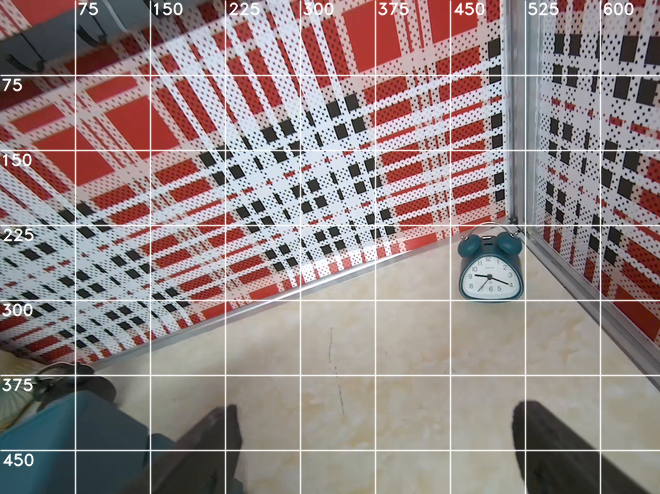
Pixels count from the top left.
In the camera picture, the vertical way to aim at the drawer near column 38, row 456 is down.
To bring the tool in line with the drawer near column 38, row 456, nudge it left.
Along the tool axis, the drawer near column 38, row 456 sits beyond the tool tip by 0.054 m.
